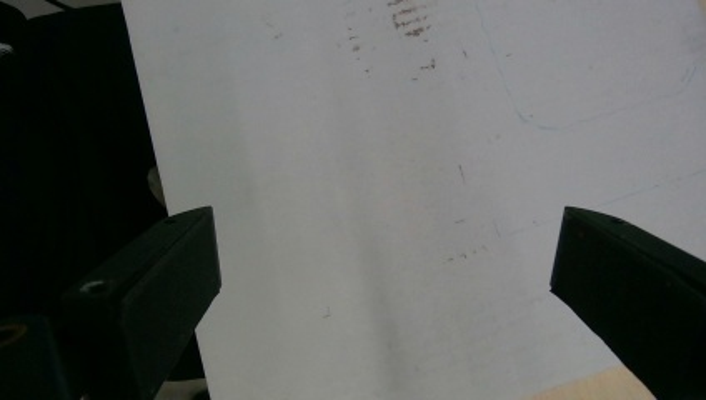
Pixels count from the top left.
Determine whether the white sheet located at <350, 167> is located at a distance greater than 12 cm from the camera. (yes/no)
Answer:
yes
